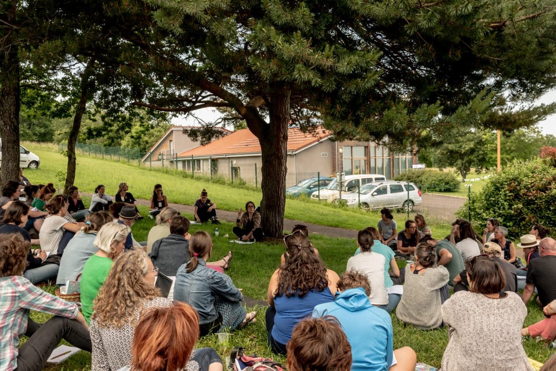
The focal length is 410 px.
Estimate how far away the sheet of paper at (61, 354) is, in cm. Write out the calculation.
Edge pixels: (47, 362), (72, 346)
Real size ≈ 29.7 cm
Size in the image = sqrt((72 - 47)^2 + (362 - 346)^2) = 30 px
Depth = focal length * real size / size in the image = 410 * 29.7 / 30 = 405.9 cm
